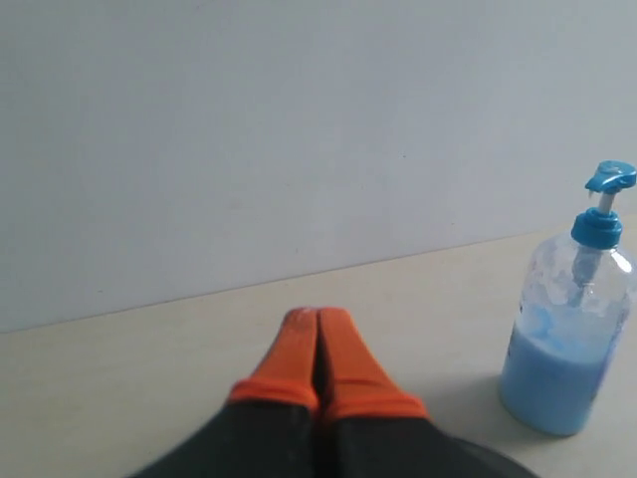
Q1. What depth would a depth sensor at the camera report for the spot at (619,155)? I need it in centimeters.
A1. ~79.1 centimeters

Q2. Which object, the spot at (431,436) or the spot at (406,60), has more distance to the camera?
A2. the spot at (406,60)

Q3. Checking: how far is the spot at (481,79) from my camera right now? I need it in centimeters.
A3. ~64.1 centimeters

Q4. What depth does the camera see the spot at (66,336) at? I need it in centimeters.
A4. ~57.9 centimeters

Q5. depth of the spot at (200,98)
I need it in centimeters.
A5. ~53.6 centimeters

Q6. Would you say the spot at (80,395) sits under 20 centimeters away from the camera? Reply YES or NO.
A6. NO

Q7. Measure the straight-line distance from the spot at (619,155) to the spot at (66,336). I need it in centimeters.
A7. ~83.9 centimeters

